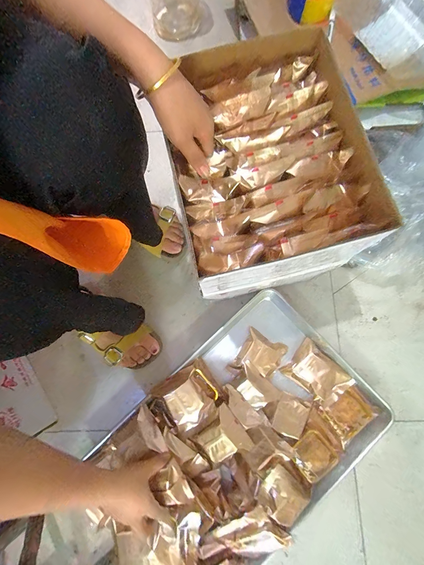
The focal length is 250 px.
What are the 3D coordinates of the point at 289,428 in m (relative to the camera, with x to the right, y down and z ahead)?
(0.176, 0.329, 0.572)

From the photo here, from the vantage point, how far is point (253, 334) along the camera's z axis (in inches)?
24.10

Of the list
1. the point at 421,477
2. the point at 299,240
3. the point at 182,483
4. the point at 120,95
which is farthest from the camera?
the point at 421,477

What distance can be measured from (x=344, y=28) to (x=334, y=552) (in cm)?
120.4

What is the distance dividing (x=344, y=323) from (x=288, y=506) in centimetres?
41.1

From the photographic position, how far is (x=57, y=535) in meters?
0.565

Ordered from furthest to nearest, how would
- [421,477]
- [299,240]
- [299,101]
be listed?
[421,477] → [299,101] → [299,240]

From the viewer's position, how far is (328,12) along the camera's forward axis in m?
0.611

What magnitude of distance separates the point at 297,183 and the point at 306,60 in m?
0.230

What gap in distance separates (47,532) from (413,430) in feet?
2.831

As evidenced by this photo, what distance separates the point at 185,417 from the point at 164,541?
0.714 feet

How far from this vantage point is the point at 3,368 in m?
0.550

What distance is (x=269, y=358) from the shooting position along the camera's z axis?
0.602m

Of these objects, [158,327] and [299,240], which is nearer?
[299,240]

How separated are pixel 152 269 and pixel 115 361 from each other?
0.247m

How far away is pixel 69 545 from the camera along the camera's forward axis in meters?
0.561

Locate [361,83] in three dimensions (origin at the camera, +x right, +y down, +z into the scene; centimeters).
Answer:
(35.7, -47.6, 60.6)

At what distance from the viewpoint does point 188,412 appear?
0.554m

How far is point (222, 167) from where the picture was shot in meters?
0.421

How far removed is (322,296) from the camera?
64.5 centimetres

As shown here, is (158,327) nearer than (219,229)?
No

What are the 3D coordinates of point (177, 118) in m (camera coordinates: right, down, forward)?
(-0.043, -0.206, 0.319)
